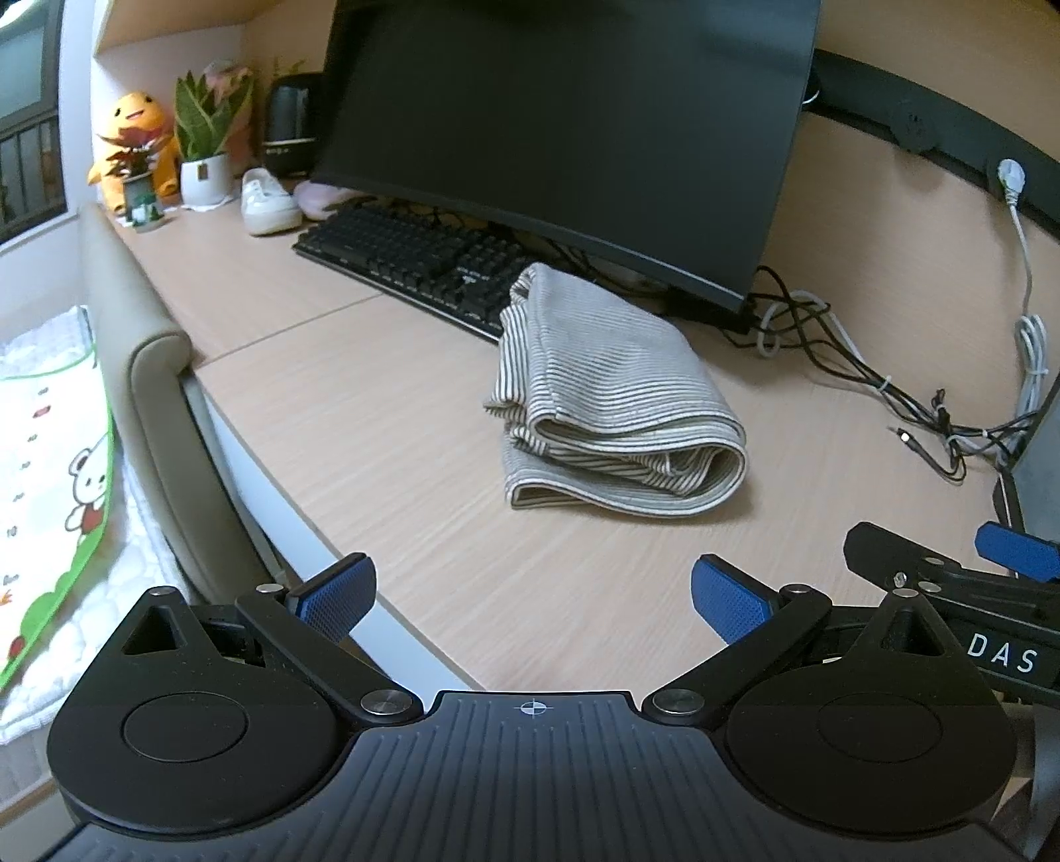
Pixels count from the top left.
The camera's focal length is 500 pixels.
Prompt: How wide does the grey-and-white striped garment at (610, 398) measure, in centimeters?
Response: 14.7 cm

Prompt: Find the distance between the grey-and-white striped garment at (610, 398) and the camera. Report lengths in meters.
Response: 0.307 m

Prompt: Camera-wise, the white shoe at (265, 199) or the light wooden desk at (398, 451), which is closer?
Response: the light wooden desk

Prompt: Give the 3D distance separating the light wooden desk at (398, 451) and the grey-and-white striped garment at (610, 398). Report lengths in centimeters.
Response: 15.0 cm

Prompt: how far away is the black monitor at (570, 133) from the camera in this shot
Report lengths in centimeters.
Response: 41.5 cm

